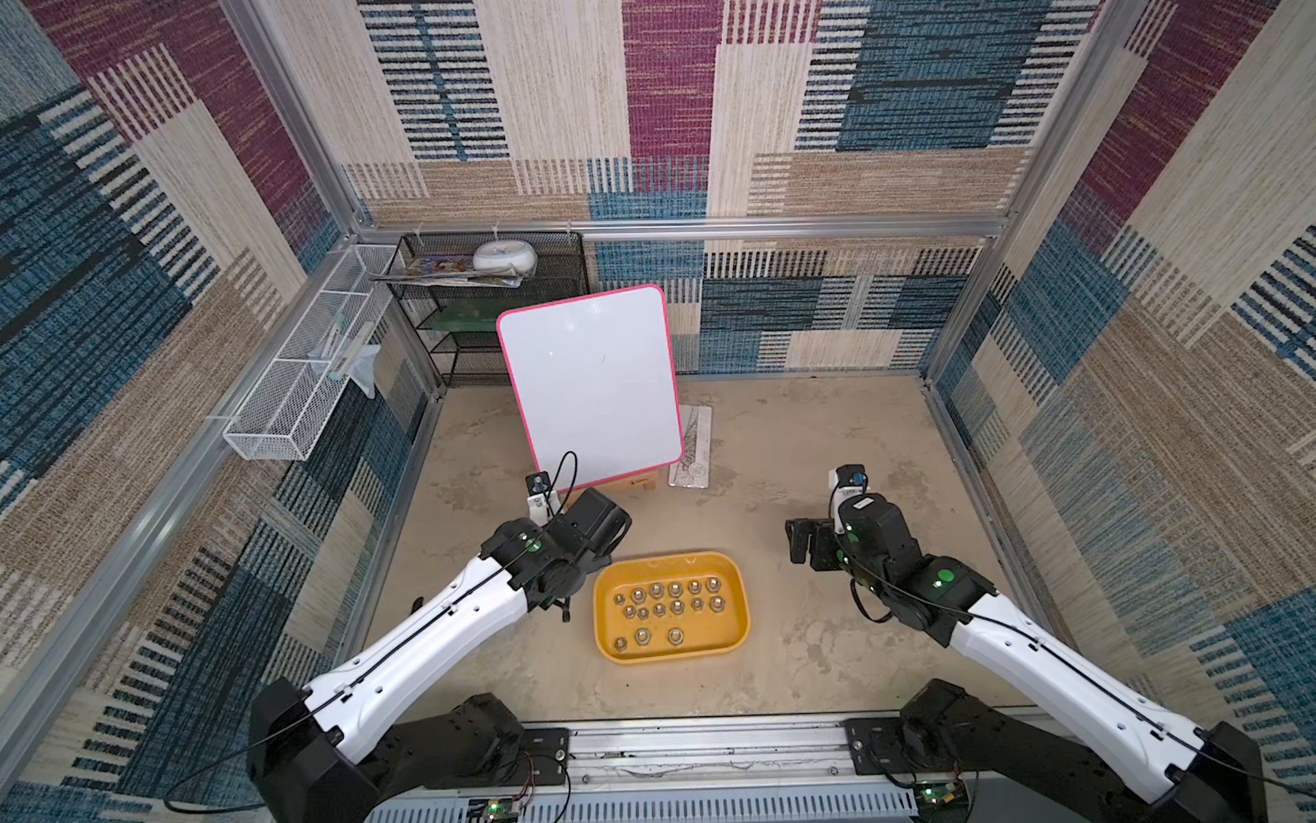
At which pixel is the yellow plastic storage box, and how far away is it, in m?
(676, 605), 0.878 m
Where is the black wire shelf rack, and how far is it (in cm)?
(454, 287), 81.6 cm
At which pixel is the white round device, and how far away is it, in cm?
(513, 256), 90.1 cm
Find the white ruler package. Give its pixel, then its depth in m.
(691, 470), 1.056 m
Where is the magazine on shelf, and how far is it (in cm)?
(426, 271), 92.5 cm
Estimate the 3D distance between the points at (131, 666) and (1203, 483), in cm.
124.5
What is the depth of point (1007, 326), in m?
1.001
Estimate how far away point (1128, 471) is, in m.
0.745
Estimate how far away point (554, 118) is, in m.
0.815
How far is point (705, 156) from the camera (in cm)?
87.5
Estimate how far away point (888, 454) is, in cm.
109.0
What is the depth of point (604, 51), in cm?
74.9
